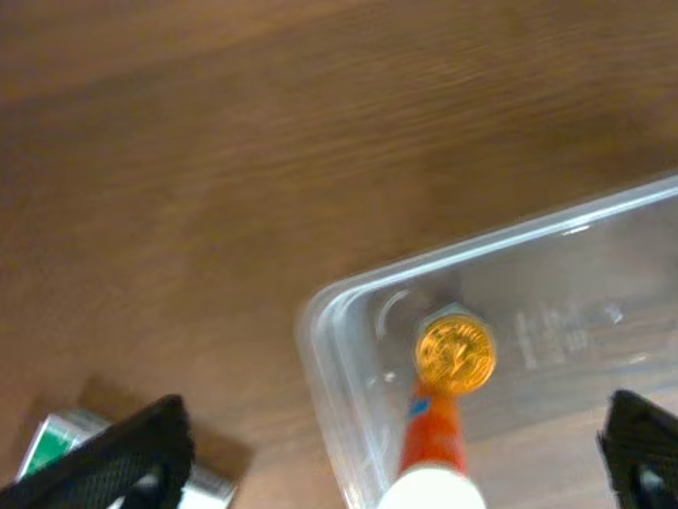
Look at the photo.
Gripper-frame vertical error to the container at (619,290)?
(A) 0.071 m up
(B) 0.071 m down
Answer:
(B)
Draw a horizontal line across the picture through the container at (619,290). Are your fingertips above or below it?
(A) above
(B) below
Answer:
(B)
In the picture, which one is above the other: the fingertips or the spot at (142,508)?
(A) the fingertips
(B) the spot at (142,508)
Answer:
(A)
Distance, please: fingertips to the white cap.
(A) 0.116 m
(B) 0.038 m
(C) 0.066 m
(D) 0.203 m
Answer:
(C)
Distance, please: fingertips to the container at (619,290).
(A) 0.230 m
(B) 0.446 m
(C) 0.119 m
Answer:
(A)
